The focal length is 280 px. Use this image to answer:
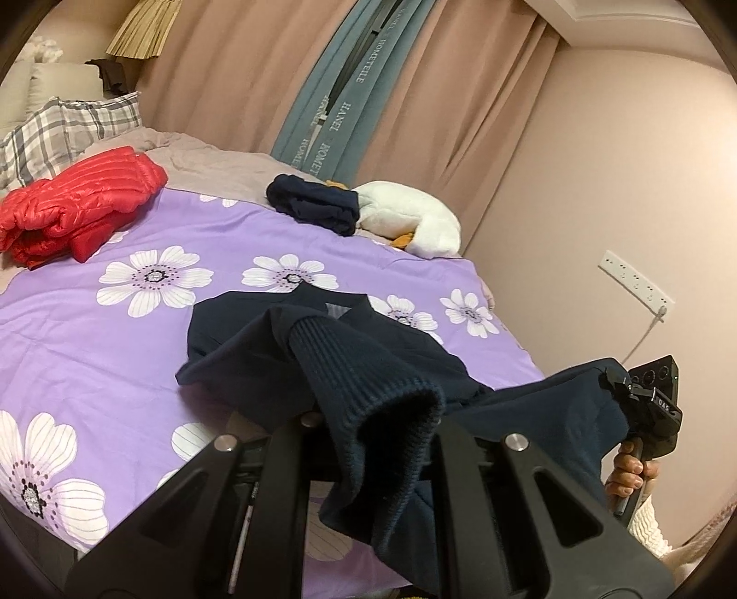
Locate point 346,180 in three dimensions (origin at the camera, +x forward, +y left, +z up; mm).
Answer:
(1499, 127, 629)

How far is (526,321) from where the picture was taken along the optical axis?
133.9 centimetres

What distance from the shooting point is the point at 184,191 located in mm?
678

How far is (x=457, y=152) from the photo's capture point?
151.5 cm

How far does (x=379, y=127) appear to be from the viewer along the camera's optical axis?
1.339 metres

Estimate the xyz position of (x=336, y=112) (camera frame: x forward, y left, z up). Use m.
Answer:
(1.273, 0.168, 0.954)

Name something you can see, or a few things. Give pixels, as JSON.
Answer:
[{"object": "bed", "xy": [93, 331]}, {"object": "navy sweater", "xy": [323, 341]}]

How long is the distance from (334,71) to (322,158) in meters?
0.499

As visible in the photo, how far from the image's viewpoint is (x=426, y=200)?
104.5 centimetres

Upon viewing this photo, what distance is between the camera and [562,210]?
4.017 feet

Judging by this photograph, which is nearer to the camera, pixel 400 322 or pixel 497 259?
pixel 400 322

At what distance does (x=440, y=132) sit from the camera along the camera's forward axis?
4.629ft

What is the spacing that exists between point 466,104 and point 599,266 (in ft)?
3.749

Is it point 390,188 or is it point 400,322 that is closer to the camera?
point 400,322

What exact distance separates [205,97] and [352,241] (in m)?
1.178

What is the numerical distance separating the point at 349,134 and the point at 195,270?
3.805ft

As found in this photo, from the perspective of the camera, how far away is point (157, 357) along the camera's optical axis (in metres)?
0.330
